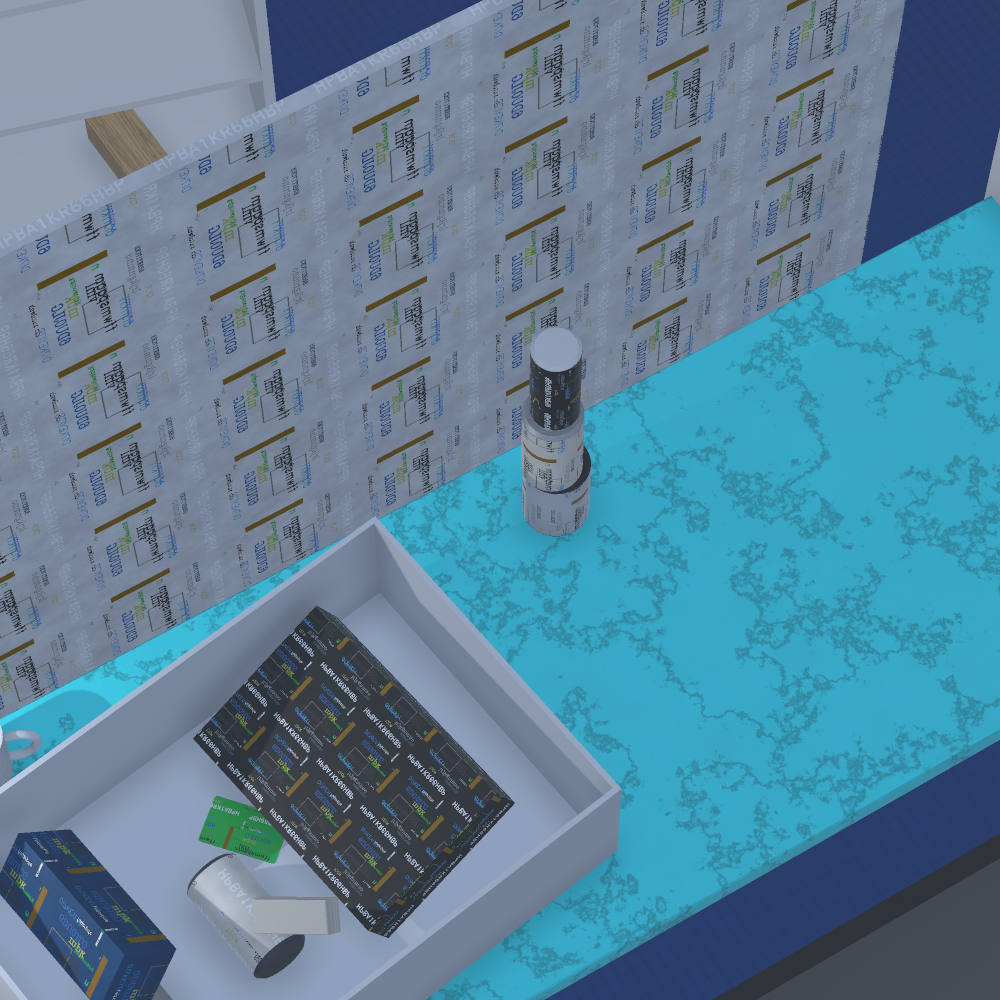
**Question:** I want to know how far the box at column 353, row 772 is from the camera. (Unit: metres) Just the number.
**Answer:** 3.65

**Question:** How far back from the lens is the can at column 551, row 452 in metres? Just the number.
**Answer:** 3.71

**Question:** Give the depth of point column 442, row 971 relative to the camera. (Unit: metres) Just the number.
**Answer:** 3.61

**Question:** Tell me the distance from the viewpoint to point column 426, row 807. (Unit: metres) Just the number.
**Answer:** 3.61

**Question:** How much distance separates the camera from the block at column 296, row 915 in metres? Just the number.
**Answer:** 3.56

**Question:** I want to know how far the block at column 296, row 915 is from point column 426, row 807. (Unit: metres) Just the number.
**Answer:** 0.17

